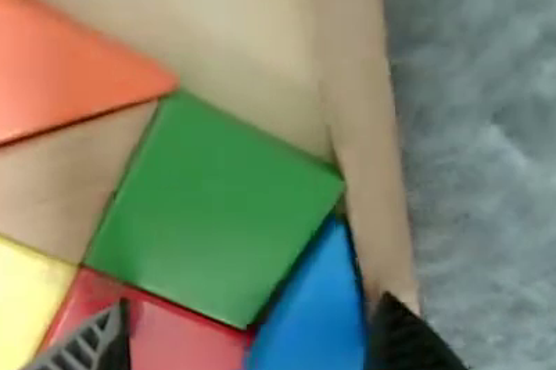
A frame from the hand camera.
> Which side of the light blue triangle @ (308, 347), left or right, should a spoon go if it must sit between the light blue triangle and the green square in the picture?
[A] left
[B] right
A
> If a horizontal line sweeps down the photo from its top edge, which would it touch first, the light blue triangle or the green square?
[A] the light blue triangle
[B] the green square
B
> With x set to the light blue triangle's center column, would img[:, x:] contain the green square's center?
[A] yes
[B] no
B
